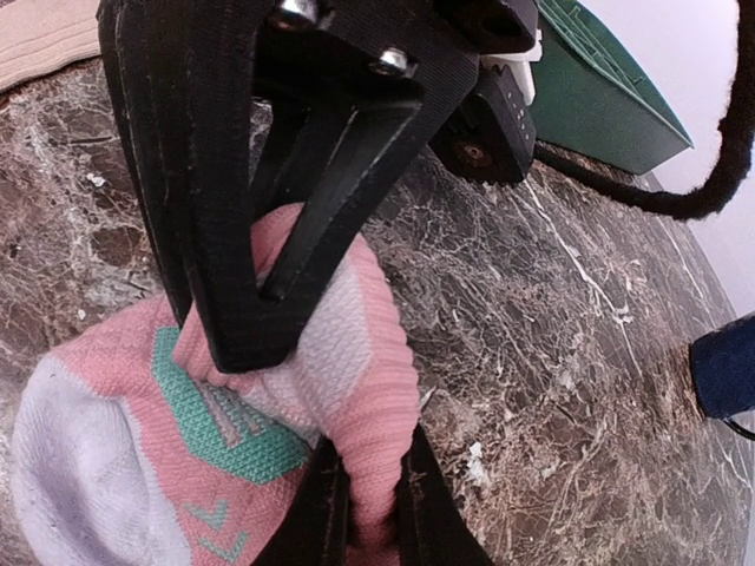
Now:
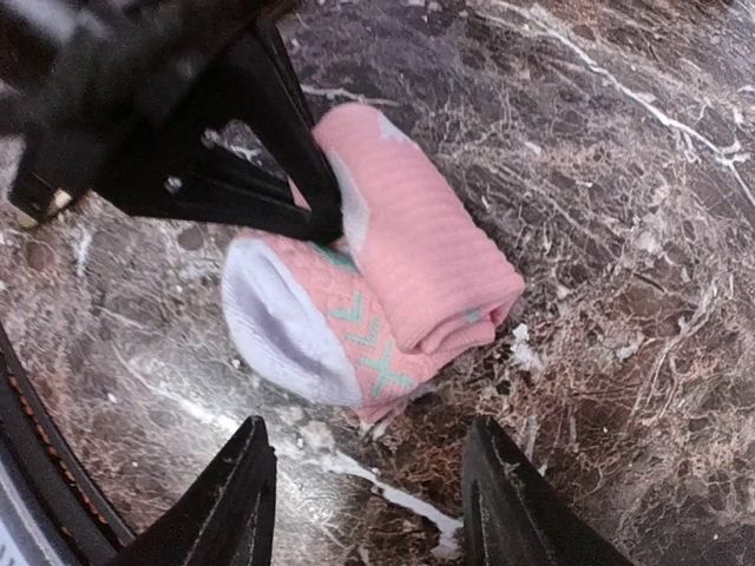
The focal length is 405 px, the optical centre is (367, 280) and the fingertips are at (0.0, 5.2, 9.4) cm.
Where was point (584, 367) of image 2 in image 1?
[519, 484]
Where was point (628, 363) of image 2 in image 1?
[548, 482]
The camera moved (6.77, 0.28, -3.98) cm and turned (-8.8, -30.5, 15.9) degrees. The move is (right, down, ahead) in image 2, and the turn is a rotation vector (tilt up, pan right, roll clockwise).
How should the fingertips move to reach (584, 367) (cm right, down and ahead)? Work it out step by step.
Same point in image 1: (519, 484)
Lens distortion: noticeable, but triangulation still works here
With the camera's turn undone = (519, 484) rotated by (8.8, 30.5, -15.9) degrees = (916, 386)
Disparity in x = 916 - 584 = 332 px
Pixels from centre = 916 - 367 = 549 px
Depth = (focal length * move right - pixels from centre * move ahead) / disparity = (405 * 6.77 - 549 * (-3.98)) / 332 = (2741.85 - (-2185.02)) / 332 = 4926.87 / 332 = 14.8 cm
Right of the camera: about 9.0 cm
Down from the camera: about 3.6 cm
From the fingertips = (right, down, depth) - fingertips = (9.0, 3.6, 14.8) - (0.0, 5.2, 9.4) = (9.0, -1.6, 5.4) cm
Between the fingers? no
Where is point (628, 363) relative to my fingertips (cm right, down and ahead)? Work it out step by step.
Same point in image 1: (548, 482)
Lens distortion: noticeable, but triangulation still works here
With the camera's turn undone = (548, 482) rotated by (8.8, 30.5, -15.9) degrees = (983, 379)
Disparity in x = 983 - 628 = 355 px
Pixels from centre = 983 - 367 = 616 px
Depth = (focal length * move right - pixels from centre * move ahead) / disparity = (405 * 6.77 - 616 * (-3.98)) / 355 = (2741.85 - (-2451.68)) / 355 = 5193.53 / 355 = 14.6 cm
Right of the camera: about 11.2 cm
Down from the camera: about 3.6 cm
From the fingertips = (right, down, depth) - fingertips = (11.2, 3.6, 14.6) - (0.0, 5.2, 9.4) = (11.2, -1.6, 5.2) cm
Between the fingers? no
